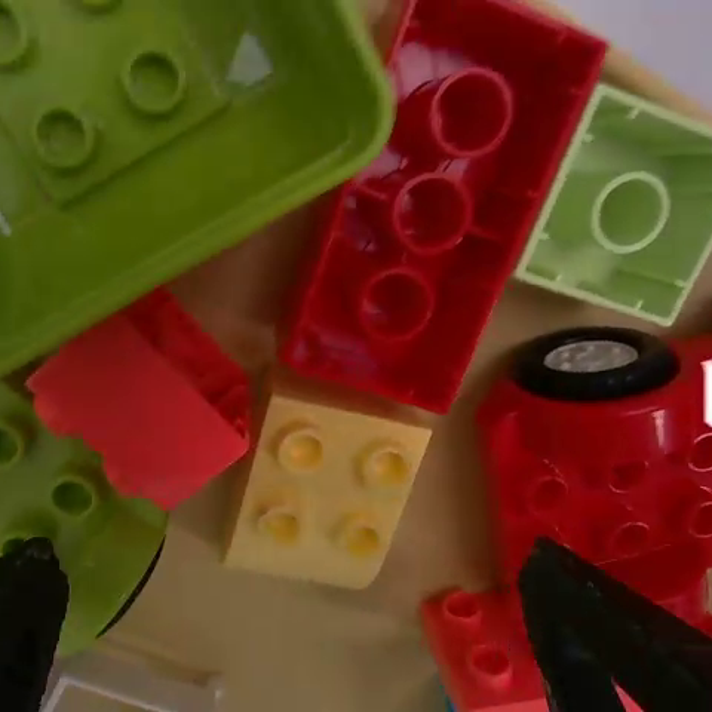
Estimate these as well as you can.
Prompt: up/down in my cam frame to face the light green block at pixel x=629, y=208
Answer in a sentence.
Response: To aim directly at the light green block at pixel x=629, y=208, the end effector must shift, in its own camera frame, up.

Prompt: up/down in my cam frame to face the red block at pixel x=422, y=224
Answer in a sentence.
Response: To aim directly at the red block at pixel x=422, y=224, the end effector must shift, in its own camera frame, up.

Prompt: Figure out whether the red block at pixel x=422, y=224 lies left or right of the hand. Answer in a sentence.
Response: The side of the gripper that the red block at pixel x=422, y=224 is on is the right.

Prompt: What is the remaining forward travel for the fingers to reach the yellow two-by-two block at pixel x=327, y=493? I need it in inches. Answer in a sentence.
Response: Ignoring sideways offset, the yellow two-by-two block at pixel x=327, y=493 is ahead of the fingertips along the tool axis by 0.9 inches.

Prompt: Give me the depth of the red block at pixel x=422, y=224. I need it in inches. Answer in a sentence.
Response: The picture puts the red block at pixel x=422, y=224 at a depth of 3.9 inches.

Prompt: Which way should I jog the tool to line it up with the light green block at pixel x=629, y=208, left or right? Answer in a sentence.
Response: The lateral correction needed for the light green block at pixel x=629, y=208 is to the right.

